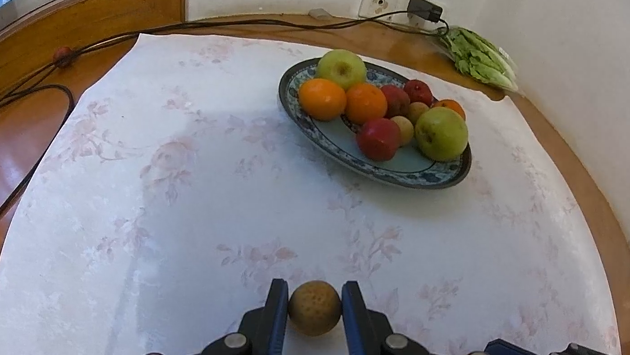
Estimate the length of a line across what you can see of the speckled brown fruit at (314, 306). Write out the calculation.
Real size ≈ 2.5 cm
Edges: (314, 280), (314, 337)
Apparent size = 337 − 280 = 57 px
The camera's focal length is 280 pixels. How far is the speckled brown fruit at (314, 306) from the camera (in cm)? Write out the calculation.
Distance from the camera = focal length × real size / apparent size = 280 × 2.5 / 57 = 12.3 cm
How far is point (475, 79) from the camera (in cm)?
42.1
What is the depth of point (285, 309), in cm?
10.7
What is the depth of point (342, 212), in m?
0.170
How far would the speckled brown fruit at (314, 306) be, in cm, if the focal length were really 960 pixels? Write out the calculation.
Distance from the camera = focal length × real size / apparent size = 960 × 2.5 / 57 = 42.1 cm
